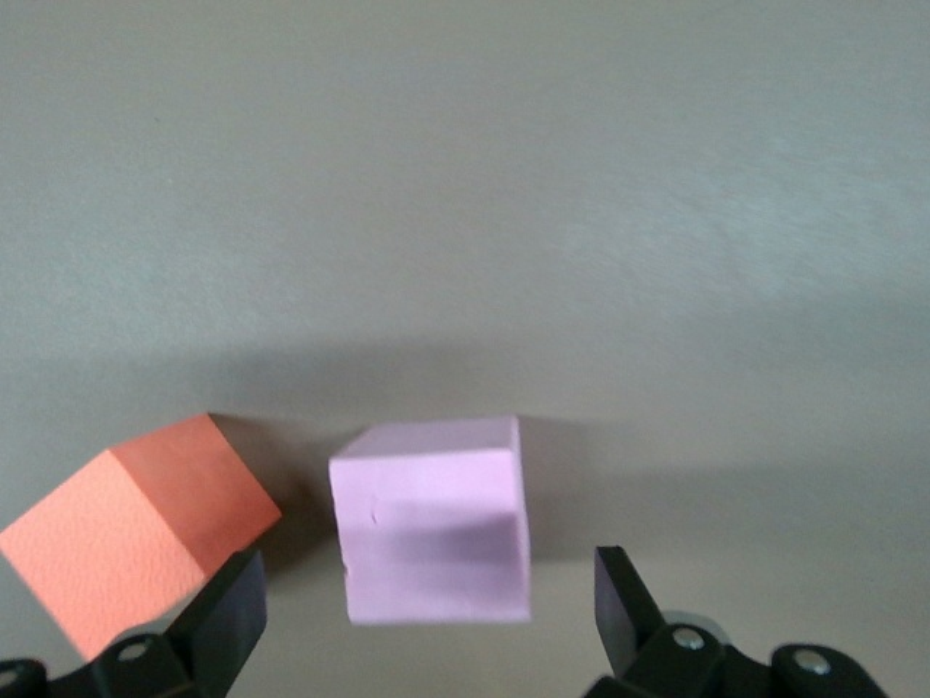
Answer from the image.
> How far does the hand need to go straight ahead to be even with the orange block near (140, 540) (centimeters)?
3.3cm
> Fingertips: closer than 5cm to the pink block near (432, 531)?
yes
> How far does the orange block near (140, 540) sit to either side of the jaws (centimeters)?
left: 10.5cm
